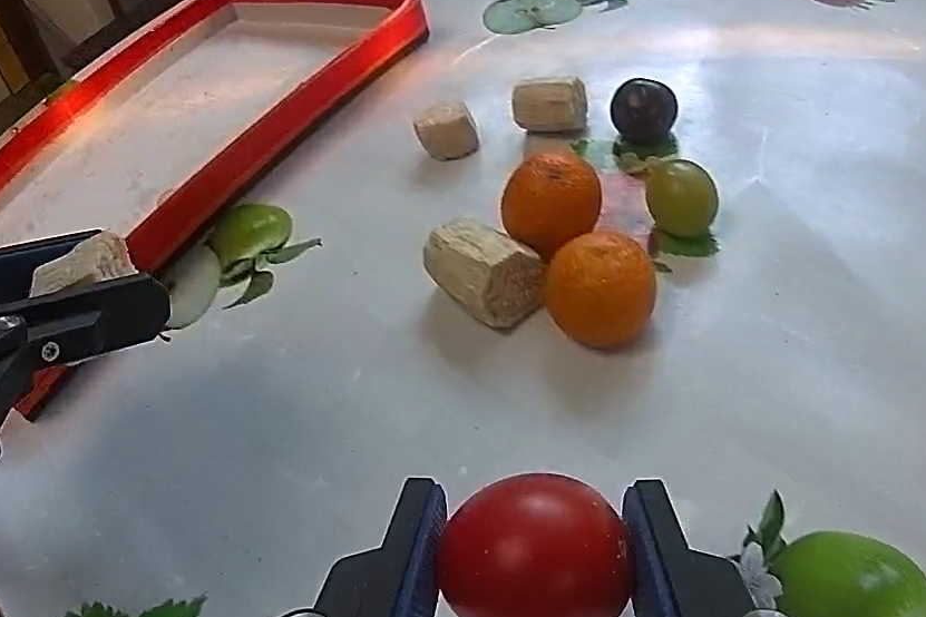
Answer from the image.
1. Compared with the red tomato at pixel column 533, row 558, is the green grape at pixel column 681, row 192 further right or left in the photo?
Right.
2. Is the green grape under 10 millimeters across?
No.
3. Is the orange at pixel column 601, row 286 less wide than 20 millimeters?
No.
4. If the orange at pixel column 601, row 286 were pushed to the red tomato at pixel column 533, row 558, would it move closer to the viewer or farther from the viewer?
Closer.
